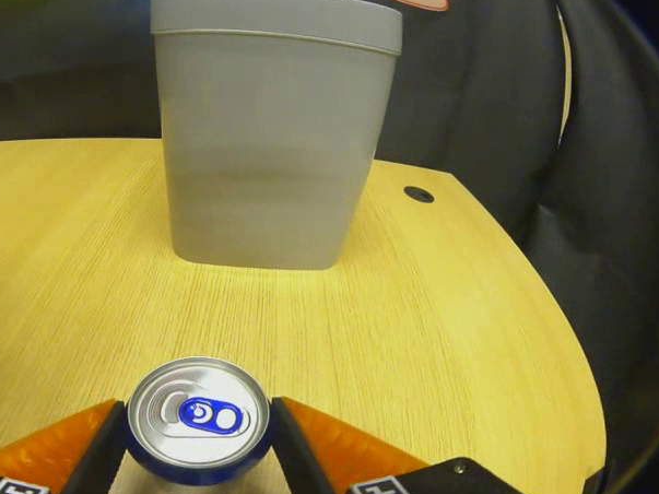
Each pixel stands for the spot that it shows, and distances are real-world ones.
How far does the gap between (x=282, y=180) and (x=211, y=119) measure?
0.08 meters

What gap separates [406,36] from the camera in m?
0.59

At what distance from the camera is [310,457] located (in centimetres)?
9.9

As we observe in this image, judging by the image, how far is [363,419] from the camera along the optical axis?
0.23 m

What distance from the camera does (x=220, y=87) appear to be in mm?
218

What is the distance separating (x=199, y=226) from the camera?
0.972 feet

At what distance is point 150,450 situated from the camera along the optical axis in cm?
9.5

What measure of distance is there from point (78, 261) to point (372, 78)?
1.055 ft

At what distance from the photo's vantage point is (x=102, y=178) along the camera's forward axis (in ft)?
1.29

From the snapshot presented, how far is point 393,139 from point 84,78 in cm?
66.3

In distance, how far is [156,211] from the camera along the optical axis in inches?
14.16

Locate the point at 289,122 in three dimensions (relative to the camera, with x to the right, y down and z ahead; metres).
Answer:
(-0.025, -0.107, 0.250)

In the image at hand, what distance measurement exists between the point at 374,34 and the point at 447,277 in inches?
11.51

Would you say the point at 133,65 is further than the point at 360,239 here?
Yes

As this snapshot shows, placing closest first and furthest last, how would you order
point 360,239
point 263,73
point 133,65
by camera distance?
1. point 263,73
2. point 360,239
3. point 133,65

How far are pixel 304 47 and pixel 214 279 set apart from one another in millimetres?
235

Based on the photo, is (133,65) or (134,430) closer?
(134,430)

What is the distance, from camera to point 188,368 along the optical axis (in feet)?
0.41

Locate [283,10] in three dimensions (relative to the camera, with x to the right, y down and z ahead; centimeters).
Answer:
(-1.1, -18.1, 18.5)

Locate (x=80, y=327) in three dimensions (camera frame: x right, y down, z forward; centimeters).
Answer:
(-19.1, 7.4, 21.3)

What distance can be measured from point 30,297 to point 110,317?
0.09 meters

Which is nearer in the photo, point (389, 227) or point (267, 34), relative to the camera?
point (267, 34)

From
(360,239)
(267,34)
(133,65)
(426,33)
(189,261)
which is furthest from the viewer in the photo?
(426,33)
